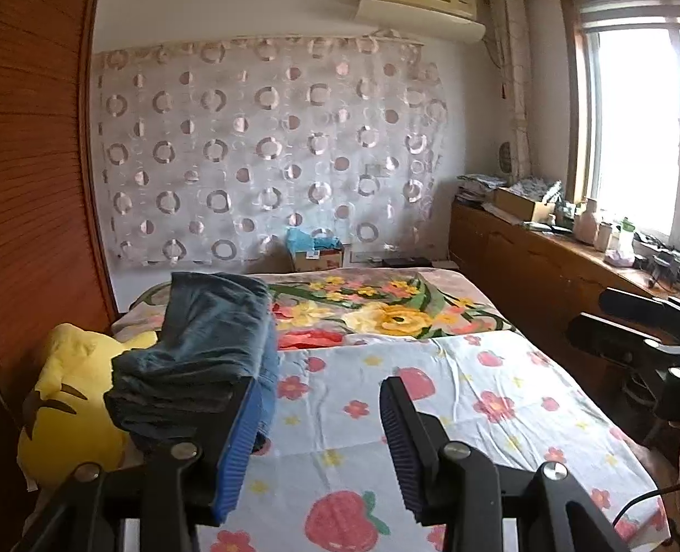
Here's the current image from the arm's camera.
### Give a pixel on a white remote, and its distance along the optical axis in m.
not in frame

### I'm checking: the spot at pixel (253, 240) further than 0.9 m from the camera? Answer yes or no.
yes

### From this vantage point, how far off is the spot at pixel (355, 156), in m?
2.04

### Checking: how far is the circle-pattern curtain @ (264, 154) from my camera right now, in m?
1.92

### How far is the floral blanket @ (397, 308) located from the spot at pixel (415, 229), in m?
1.11

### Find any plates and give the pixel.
no plates in view

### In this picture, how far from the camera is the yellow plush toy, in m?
0.44

